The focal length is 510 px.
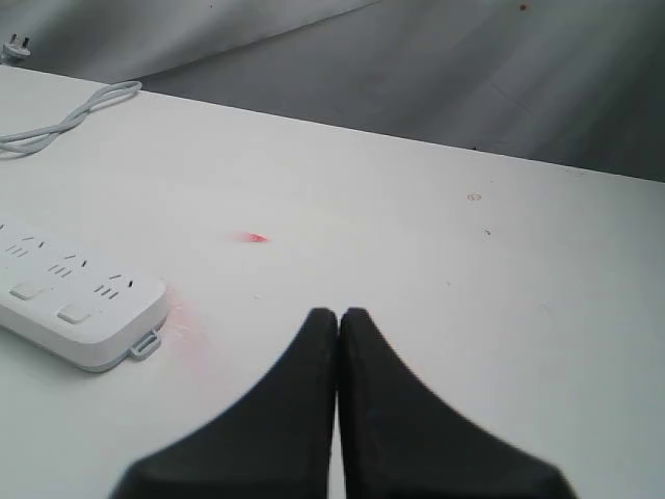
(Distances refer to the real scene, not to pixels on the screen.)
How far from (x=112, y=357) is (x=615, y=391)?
332 mm

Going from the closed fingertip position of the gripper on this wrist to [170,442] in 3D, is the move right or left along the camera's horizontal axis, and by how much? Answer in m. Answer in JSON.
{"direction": "left", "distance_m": 0.091}

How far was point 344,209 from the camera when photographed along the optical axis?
513 millimetres

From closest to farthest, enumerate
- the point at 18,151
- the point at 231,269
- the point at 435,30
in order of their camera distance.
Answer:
1. the point at 231,269
2. the point at 18,151
3. the point at 435,30

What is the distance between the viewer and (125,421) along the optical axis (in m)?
0.296

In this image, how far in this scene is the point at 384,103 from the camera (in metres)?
0.947

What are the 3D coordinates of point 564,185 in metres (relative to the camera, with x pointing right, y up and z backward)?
(0.273, 0.049, -0.606)

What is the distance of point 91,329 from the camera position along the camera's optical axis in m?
0.313

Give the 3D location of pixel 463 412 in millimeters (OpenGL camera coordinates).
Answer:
(84, -117, -326)

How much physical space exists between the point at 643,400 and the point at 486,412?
114mm

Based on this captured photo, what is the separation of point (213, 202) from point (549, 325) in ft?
1.043

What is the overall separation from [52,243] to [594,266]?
45.5cm

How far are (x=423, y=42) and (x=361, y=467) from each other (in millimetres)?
894

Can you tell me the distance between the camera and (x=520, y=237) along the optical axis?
1.647ft

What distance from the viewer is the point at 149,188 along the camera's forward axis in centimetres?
50.9

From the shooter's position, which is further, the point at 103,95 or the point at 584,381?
the point at 103,95

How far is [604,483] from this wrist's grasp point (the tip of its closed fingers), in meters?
0.260

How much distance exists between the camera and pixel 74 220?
1.486ft

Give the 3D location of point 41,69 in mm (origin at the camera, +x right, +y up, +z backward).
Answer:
(-524, 285, -932)

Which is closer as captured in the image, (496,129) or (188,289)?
(188,289)

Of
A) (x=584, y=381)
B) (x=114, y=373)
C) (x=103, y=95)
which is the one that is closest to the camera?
(x=114, y=373)

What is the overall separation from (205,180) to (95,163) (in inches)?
4.61

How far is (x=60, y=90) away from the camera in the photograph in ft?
2.264

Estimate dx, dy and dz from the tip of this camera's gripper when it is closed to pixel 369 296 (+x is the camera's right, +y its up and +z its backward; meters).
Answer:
(0.028, -0.021, -0.288)

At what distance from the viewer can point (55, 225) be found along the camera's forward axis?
446 millimetres

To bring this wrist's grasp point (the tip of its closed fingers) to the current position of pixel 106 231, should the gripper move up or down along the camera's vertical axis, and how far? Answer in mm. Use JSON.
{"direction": "up", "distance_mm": 30}

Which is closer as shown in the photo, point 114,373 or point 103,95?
point 114,373
